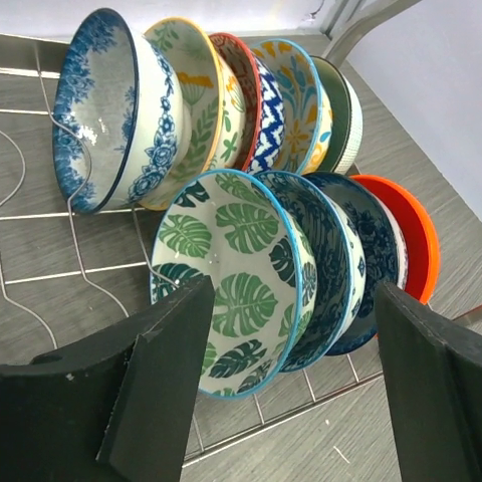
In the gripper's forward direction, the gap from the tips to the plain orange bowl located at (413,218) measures 8.4 centimeters.
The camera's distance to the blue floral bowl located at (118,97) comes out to 27.0 centimeters.
